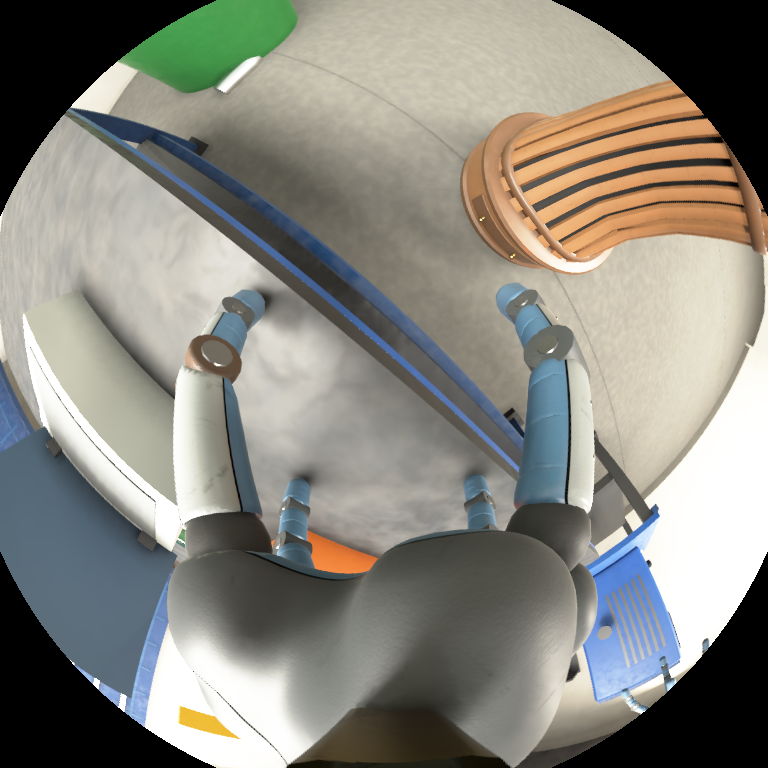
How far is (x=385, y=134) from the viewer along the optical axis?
621mm

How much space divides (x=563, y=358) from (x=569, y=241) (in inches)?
31.06

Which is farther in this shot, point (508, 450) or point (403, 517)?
point (508, 450)

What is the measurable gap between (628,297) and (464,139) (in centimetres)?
117.7

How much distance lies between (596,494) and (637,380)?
0.837m

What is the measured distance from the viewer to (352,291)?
0.607 m

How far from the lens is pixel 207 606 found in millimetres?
23

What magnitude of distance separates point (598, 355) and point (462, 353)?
33.71 inches

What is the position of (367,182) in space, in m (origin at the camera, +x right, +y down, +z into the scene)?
(-0.061, -0.748, 0.727)

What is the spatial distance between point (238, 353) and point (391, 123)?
3.643 ft

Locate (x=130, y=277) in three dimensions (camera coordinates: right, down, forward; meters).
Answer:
(-0.208, -0.087, 0.118)

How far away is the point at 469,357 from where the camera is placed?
106.8 cm

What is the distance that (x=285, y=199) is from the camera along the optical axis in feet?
2.442

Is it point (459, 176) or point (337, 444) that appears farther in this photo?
point (459, 176)

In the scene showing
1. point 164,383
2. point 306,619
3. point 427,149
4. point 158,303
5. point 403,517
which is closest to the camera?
point 306,619

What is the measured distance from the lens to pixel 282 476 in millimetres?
212

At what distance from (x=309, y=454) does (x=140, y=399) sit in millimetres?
161

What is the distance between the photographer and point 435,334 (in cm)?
102.0

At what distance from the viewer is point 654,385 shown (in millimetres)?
1139

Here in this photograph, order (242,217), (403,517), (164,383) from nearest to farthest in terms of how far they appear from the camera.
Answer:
(164,383) < (403,517) < (242,217)

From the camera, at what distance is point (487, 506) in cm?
16.4

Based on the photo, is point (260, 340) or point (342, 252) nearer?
point (260, 340)

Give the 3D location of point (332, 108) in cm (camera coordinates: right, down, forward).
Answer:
(-20.2, -108.3, 54.6)
